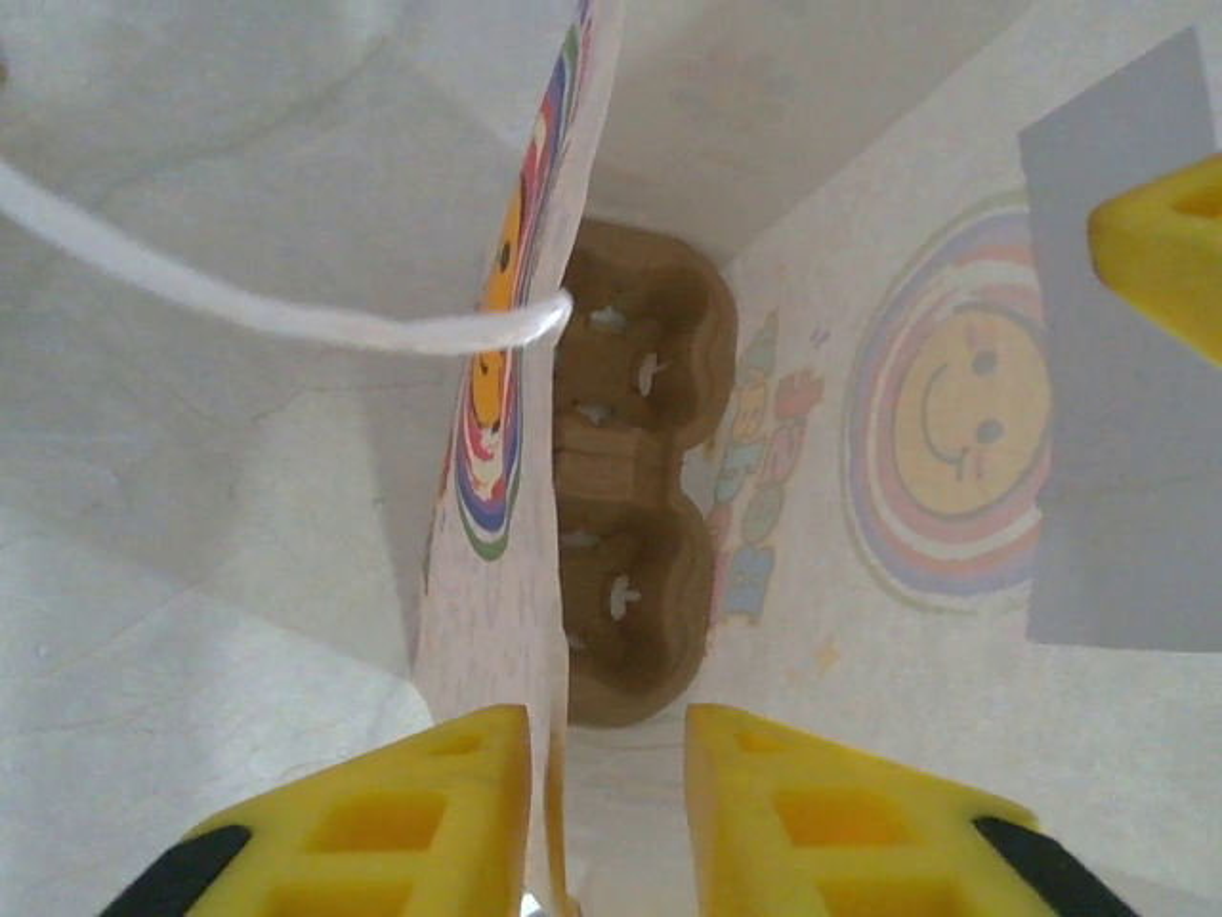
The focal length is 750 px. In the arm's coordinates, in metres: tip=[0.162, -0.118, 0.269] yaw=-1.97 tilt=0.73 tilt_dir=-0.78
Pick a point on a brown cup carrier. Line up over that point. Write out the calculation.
Brown cup carrier: at (646, 344)
Where the gripper would land: (426, 659)
Gap right in the image ≈ 0.102 m
Gap up in the image ≈ 0.152 m
Image right, in the arm's axes = (cos(yaw), sin(yaw)) = (cos(-1.97), sin(-1.97)) = (-0.389, -0.921)
Image up, in the arm's axes = (-sin(yaw), cos(yaw)) = (0.921, -0.389)
Move = gap right × image right + gap up × image up = 0.102 × (-0.389, -0.921) + 0.152 × (0.921, -0.389) = (0.100, -0.153) m
New position = tip + move = (0.162, -0.118) + (0.100, -0.153) = (0.262, -0.271) m
Length of the move = √(0.100² + (-0.153)²) = 0.183 m
Lined up before moving (within 0.02 m)? 0.183 ≥ 0.02, so no
